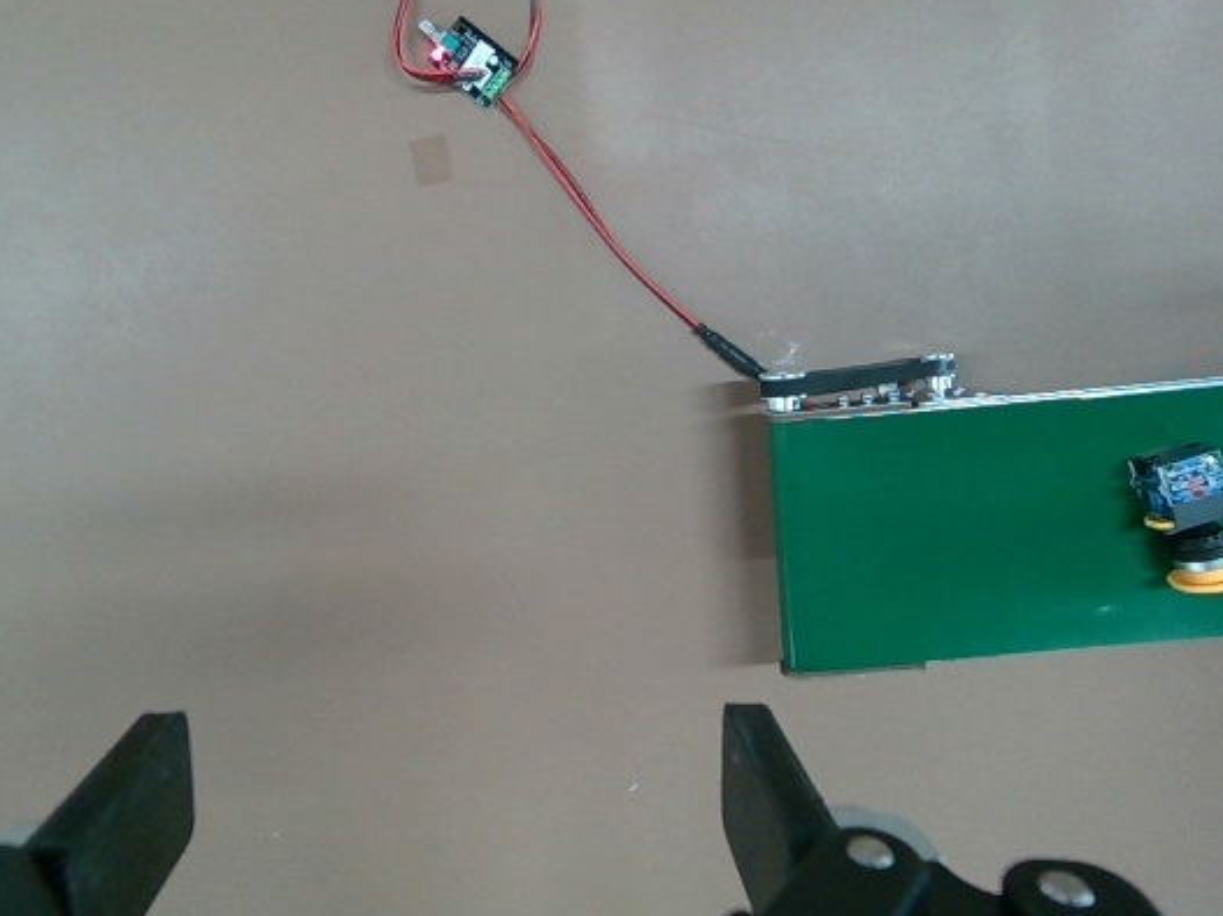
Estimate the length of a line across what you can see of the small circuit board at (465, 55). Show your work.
Real size ≈ 6.3 cm
Edges: (427, 22), (503, 87)
Size in the image = √((503 − 427)² + (87 − 22)²) = 100 px
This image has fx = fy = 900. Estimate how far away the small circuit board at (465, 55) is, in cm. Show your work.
Distance = focal length × real size ÷ size in the image = 900 × 6.3 ÷ 100 = 56.7 cm
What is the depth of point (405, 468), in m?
0.593
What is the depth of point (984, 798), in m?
0.598
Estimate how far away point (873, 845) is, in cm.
10.5
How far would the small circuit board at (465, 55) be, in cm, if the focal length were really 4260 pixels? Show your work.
Distance = focal length × real size ÷ size in the image = 4260 × 6.3 ÷ 100 = 268.4 cm
